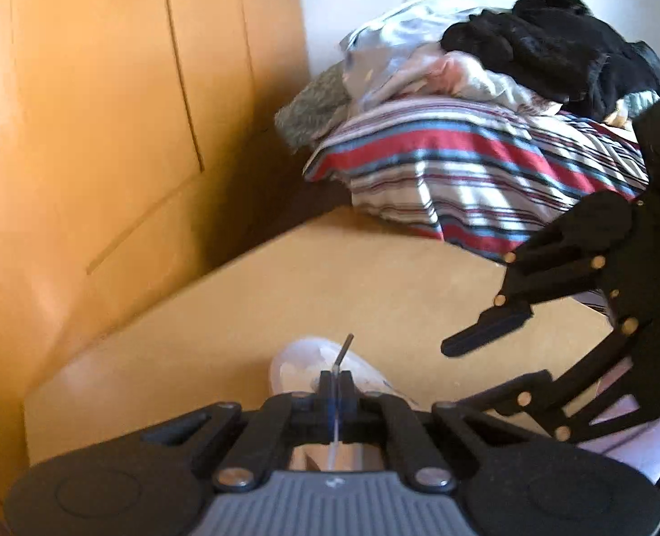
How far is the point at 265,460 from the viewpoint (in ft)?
0.213

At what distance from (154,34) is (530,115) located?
73.2 centimetres

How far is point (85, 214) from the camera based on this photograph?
44.1 cm

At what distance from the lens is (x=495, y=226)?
1.641ft

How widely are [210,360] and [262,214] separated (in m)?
0.821

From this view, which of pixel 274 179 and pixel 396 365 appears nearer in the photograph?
pixel 396 365

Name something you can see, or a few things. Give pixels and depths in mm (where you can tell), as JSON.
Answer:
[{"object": "striped cover", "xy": [471, 178], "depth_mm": 474}, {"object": "white lace", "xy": [341, 358]}]

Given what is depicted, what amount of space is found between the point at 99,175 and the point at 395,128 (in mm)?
484

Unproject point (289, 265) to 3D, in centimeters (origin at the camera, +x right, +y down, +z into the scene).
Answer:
(-6.0, -0.4, 50.7)

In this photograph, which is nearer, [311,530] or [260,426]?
[311,530]

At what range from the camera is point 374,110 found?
1.648 feet

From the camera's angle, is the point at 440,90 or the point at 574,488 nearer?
the point at 574,488

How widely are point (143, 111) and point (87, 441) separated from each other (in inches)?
22.98

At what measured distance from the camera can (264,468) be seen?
62 mm

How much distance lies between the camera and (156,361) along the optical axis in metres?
0.368

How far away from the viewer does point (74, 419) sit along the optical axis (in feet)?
0.960

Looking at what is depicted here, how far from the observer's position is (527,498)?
0.152 ft

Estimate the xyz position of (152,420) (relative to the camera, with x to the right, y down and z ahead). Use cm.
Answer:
(-18.9, 15.7, 29.6)
